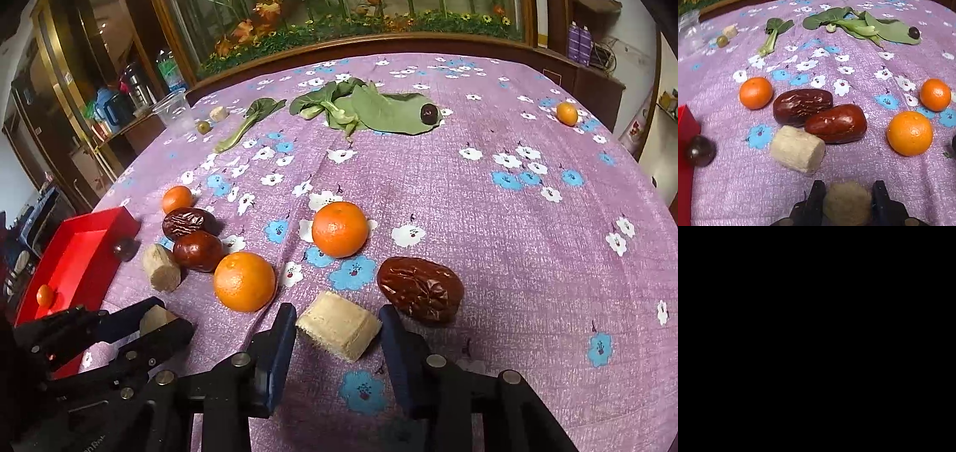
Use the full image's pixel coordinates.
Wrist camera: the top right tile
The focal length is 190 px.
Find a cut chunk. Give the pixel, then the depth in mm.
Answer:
(798, 149), 121 mm

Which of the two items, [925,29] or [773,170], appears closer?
[773,170]

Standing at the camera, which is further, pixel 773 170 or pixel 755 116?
pixel 755 116

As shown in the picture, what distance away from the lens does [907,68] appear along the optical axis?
0.215m

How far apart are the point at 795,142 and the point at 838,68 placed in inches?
5.04

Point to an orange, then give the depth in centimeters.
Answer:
(755, 93), 17.5 centimeters

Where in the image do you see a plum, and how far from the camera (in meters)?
[701,151], 0.141 meters

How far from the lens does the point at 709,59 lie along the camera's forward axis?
0.975ft

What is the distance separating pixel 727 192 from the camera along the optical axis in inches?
5.08

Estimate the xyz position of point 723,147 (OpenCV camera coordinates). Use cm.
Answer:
(-8.7, 2.9, 16.0)

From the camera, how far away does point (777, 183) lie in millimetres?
131

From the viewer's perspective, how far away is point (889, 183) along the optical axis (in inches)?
4.75

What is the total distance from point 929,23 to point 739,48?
0.402 m

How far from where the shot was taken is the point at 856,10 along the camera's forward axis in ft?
1.311

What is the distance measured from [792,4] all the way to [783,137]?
0.471 metres

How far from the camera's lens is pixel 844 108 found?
0.139m

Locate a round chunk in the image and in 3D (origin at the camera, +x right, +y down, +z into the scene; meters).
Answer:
(848, 205), at (0.016, 0.052, 0.097)

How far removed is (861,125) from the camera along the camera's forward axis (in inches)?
5.36

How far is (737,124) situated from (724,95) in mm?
57

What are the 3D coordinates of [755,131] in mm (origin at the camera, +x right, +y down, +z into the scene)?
(-56, 16, 168)

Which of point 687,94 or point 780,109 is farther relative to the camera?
point 687,94
